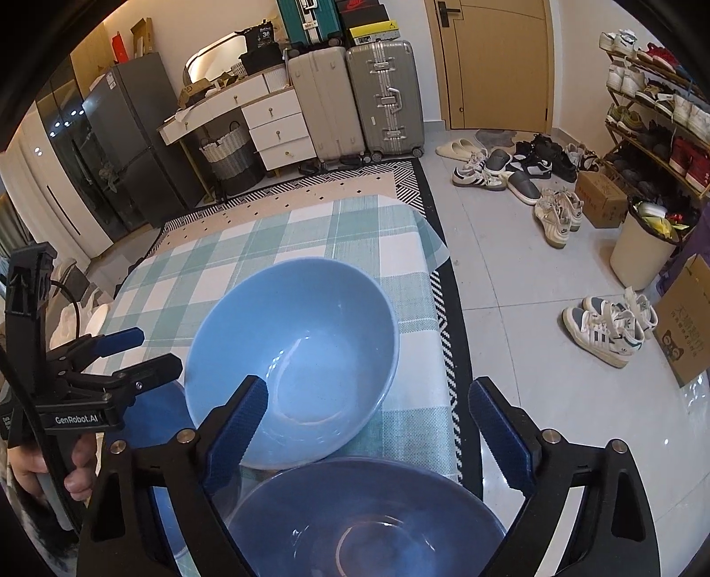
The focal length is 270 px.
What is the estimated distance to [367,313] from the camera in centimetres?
23.0

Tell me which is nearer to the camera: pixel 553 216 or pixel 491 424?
pixel 491 424

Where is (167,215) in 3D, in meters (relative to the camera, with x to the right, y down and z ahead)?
(-1.745, -0.800, 1.815)

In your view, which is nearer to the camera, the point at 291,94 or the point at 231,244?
the point at 231,244

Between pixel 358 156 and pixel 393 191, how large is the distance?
0.497 meters

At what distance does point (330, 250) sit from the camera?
0.390 metres

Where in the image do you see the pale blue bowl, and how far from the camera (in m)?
(293, 355), 0.272 m

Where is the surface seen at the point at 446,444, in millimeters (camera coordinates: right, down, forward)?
(71, 124, 215)

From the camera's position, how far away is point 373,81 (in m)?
1.158

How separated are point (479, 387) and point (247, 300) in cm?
22.7

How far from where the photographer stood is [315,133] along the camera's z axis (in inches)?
57.71

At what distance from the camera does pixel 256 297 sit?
25.4cm

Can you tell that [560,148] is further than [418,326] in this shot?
Yes

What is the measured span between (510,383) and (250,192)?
1.932m

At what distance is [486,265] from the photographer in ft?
3.090

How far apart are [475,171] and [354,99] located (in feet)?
2.754

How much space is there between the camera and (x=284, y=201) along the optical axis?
1502mm

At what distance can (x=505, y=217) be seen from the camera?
107.6cm
